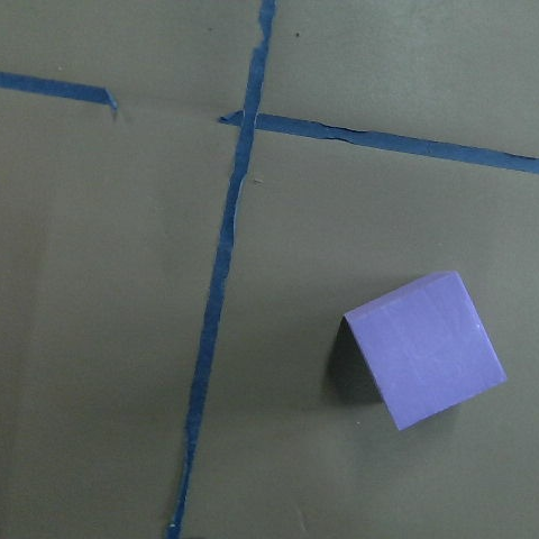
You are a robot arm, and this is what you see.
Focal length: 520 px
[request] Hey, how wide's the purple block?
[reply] 0.059 m.
